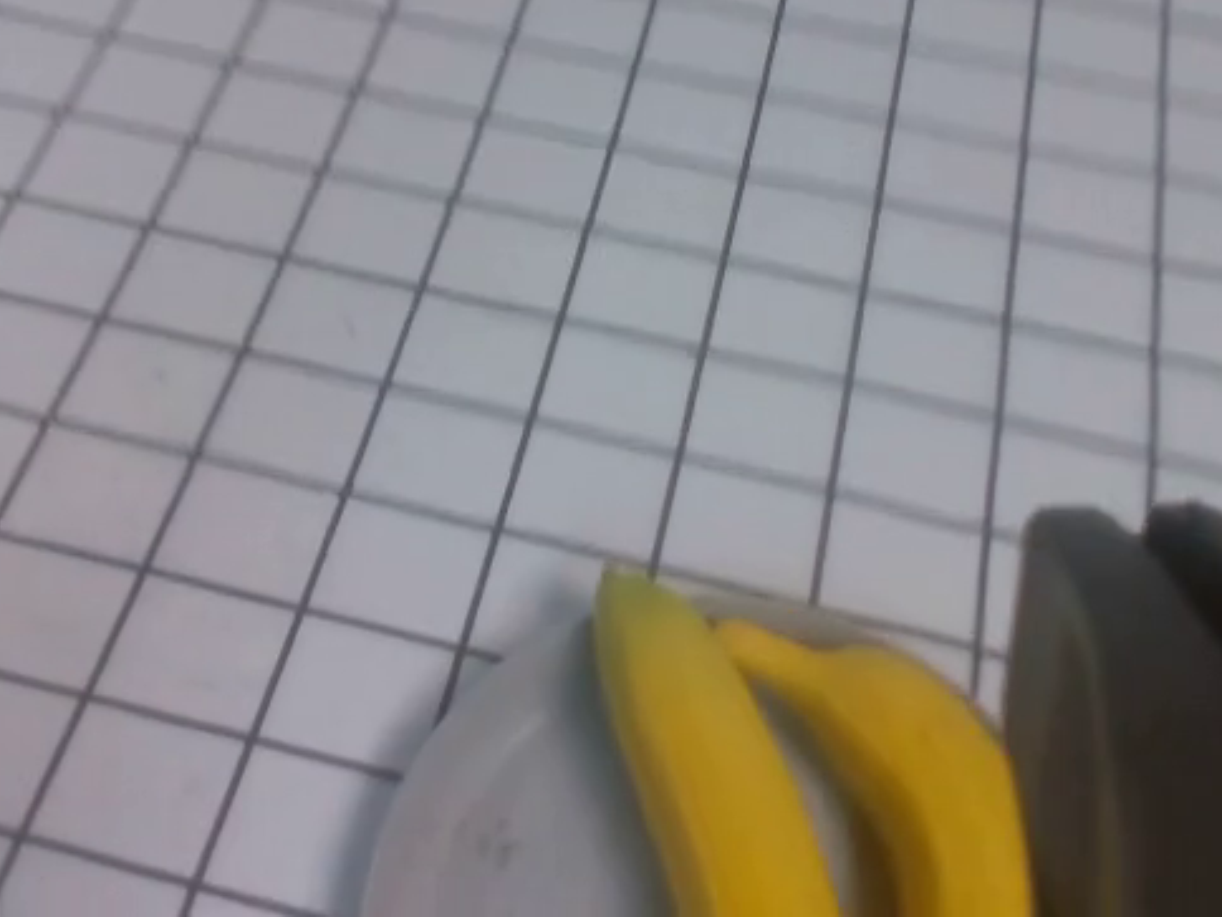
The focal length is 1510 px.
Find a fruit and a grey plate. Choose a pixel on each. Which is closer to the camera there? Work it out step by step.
Fruit: at (725, 817), depth ≈ 35.8 cm
Grey plate: at (511, 822), depth ≈ 39.7 cm
Comparison: 35.8 < 39.7
Answer: fruit
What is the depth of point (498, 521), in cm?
45.0
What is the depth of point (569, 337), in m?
0.49
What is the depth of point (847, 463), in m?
0.47
